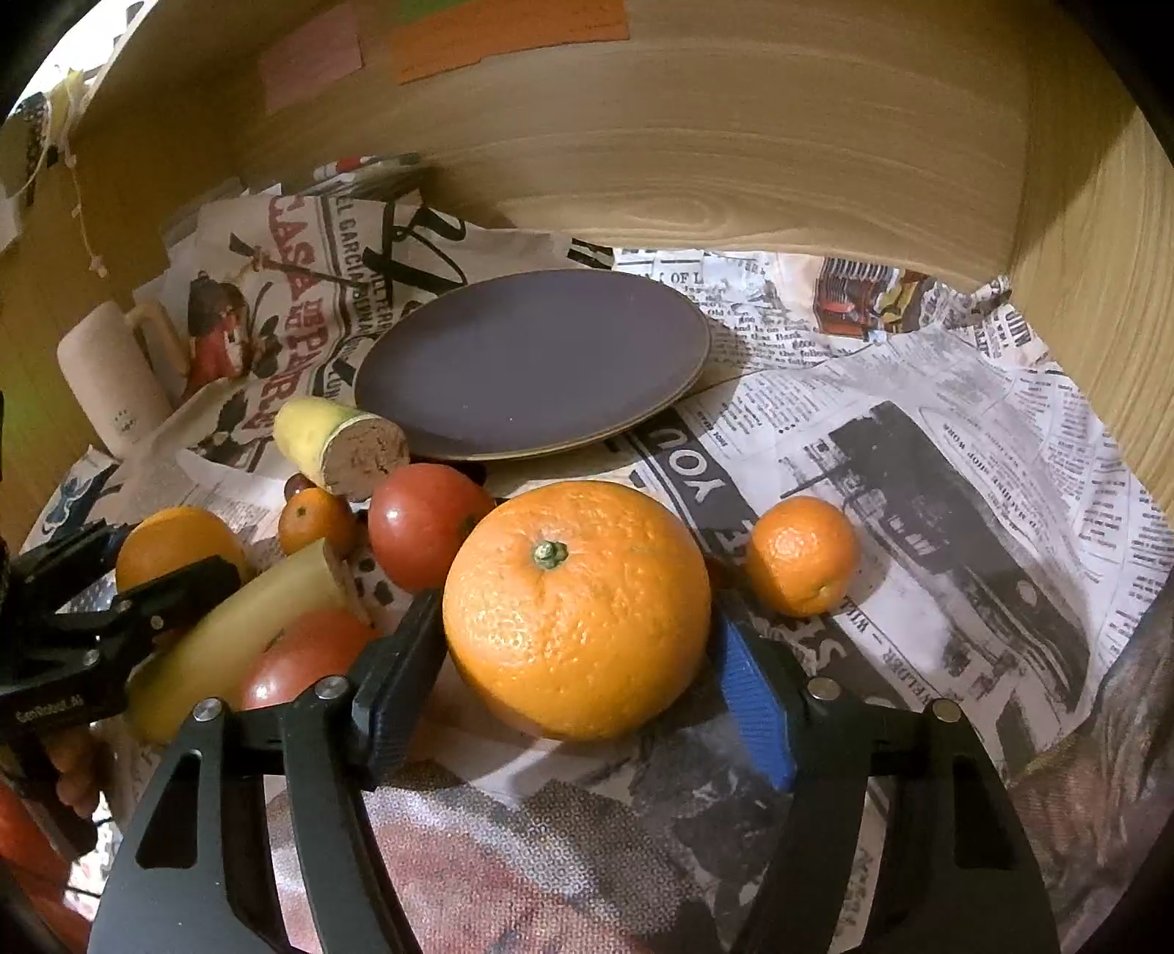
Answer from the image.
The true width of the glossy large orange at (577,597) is 5.9 cm.
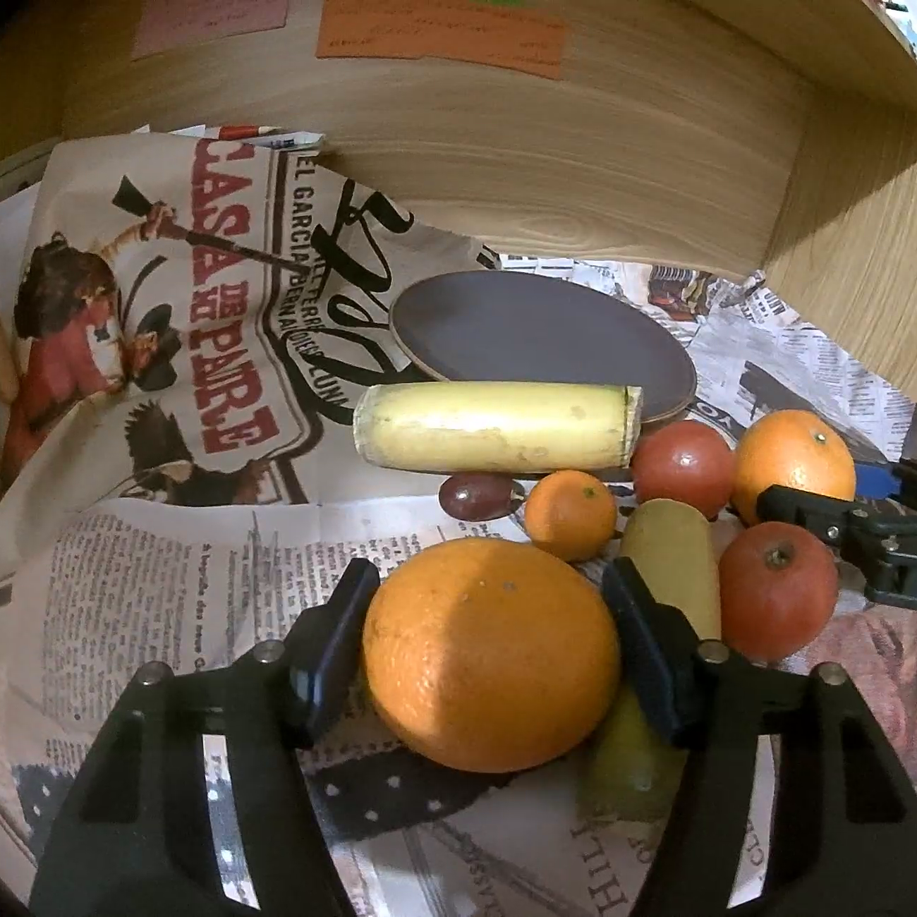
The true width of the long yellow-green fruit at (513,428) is 3.3 cm.
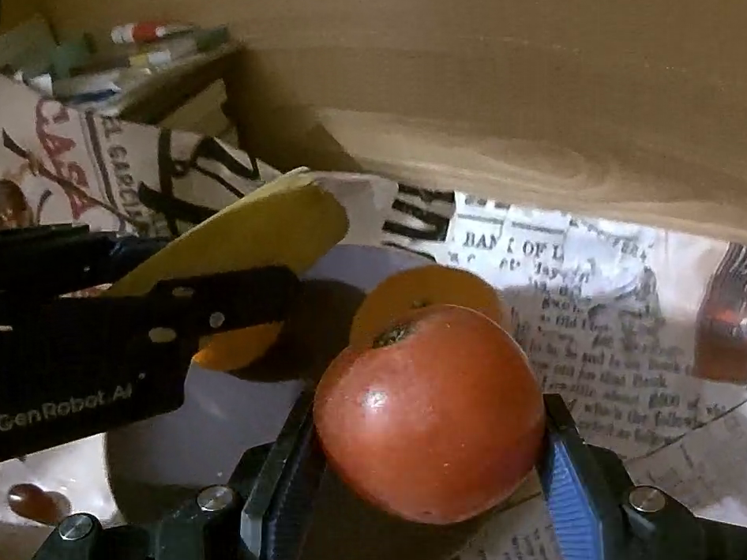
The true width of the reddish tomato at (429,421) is 4.5 cm.
